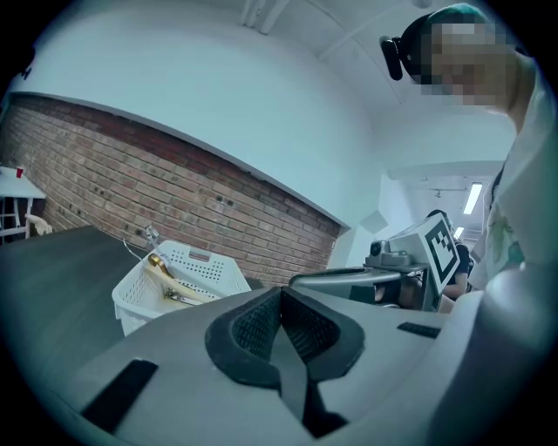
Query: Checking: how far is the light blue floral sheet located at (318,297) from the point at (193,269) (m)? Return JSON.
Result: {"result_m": null}
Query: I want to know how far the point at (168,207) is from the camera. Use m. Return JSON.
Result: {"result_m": 0.611}
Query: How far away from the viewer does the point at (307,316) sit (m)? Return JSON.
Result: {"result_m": 0.073}
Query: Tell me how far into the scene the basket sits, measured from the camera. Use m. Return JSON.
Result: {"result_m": 0.444}
